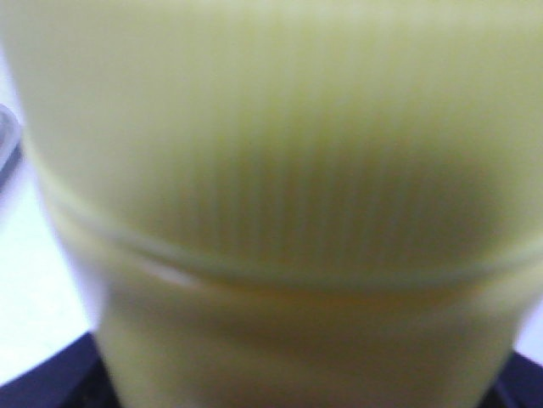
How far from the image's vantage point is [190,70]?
201 mm

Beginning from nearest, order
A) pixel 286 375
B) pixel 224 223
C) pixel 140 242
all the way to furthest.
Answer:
pixel 286 375
pixel 224 223
pixel 140 242

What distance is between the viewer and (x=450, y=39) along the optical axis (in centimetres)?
20.4

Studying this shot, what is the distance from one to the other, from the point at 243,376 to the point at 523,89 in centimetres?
19.6

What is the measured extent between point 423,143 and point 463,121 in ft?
0.077

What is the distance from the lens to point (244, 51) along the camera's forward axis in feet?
0.645

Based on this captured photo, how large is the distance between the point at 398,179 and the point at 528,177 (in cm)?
7.0

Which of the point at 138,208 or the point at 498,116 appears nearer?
the point at 498,116

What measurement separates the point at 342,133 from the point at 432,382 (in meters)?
0.146

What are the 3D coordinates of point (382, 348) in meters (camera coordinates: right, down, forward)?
(0.021, 0.028, 0.077)

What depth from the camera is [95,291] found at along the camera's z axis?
216 mm

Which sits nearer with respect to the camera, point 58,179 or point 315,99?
point 315,99

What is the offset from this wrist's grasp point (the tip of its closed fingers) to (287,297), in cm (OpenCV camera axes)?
(0.2, -0.1, 0.8)

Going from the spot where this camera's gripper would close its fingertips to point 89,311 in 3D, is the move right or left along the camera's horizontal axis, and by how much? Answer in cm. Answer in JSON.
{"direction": "left", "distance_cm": 5.5}

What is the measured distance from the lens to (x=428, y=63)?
0.202m

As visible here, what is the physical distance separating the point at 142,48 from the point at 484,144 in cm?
17.5

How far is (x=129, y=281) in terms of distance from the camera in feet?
0.763

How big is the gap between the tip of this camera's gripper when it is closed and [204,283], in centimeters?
3.4

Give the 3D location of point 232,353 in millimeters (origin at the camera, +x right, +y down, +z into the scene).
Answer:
(-9, 38, 99)

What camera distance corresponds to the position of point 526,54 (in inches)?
8.02

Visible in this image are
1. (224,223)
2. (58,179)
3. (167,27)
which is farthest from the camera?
(58,179)

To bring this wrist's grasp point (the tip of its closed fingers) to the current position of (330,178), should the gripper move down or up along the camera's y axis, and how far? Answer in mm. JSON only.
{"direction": "up", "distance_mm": 40}

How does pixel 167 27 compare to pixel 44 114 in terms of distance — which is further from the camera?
pixel 44 114

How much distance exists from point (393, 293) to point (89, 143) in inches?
7.21

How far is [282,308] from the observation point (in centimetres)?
12.0

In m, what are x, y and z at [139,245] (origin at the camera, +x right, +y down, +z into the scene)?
(-0.075, 0.029, 0.243)

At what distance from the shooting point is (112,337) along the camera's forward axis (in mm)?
94
